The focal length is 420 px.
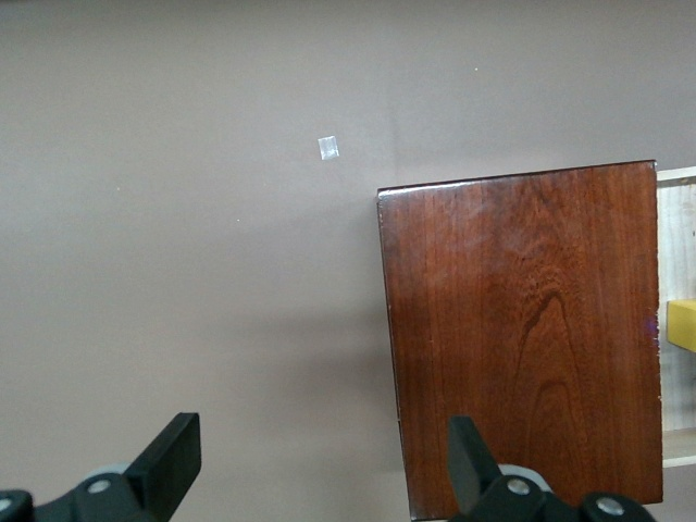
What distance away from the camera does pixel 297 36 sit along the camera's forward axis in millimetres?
578

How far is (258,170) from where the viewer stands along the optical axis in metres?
0.602

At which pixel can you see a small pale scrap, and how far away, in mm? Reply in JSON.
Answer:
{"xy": [327, 148], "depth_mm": 595}

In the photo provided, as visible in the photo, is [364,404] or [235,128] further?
[364,404]

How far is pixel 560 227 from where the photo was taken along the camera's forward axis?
1.285ft

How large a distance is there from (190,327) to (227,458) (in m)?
0.214

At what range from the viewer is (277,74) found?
0.585 m

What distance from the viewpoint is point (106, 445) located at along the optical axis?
2.163 feet

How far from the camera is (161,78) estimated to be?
59.1 centimetres

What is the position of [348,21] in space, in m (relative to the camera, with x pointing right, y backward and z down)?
(-0.004, -0.573, -0.335)

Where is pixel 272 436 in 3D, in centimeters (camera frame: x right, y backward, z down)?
(-12.2, -64.7, 26.3)

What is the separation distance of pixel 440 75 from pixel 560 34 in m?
0.169

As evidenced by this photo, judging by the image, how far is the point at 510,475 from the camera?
0.417ft

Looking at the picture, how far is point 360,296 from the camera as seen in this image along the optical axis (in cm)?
61.8

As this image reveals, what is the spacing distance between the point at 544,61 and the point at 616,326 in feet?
1.240

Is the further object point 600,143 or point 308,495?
point 308,495

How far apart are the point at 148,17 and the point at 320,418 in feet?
2.056

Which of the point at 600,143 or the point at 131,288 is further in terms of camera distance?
the point at 131,288
